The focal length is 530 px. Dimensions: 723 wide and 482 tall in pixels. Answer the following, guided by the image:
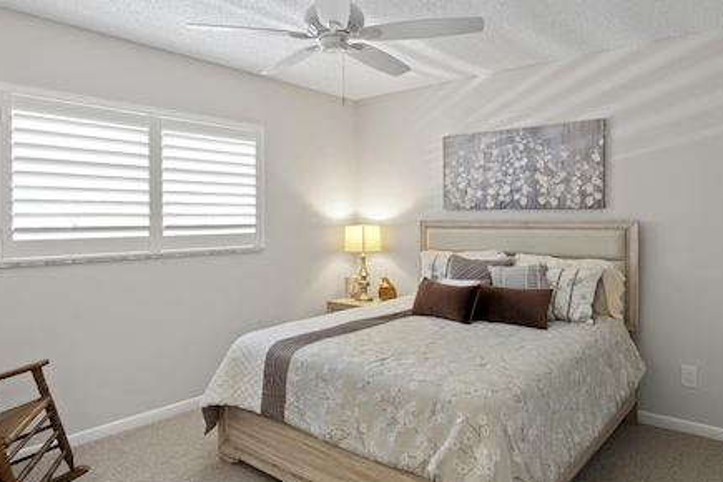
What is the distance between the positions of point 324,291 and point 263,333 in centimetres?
189

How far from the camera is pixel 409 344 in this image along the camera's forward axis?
2.72m

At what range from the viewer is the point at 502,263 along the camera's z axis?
3.73 metres

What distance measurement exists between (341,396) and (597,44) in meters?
2.78

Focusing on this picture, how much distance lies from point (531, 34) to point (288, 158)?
201 centimetres

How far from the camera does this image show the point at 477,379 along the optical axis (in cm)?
220

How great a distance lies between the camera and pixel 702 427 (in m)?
3.50

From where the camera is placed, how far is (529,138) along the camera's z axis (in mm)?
4002

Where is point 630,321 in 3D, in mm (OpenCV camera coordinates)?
(1692, 507, 3596)

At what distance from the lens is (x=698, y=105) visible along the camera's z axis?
3399mm

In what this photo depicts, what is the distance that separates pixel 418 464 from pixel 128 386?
207 centimetres

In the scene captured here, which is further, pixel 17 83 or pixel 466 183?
pixel 466 183

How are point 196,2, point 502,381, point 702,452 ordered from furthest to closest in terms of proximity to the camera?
point 702,452, point 196,2, point 502,381

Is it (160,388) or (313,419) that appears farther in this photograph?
(160,388)

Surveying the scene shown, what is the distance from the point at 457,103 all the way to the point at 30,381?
11.7 feet

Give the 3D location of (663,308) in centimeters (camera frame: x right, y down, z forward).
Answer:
(188, 42, 357)

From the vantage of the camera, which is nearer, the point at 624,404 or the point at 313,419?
the point at 313,419

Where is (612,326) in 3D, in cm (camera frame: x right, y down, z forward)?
(146, 50, 332)

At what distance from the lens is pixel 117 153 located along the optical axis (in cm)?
315

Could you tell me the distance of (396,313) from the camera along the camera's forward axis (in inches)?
137

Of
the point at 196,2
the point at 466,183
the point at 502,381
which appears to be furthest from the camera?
the point at 466,183

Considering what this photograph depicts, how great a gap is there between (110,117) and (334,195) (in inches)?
84.7

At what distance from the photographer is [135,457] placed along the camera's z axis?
2894mm
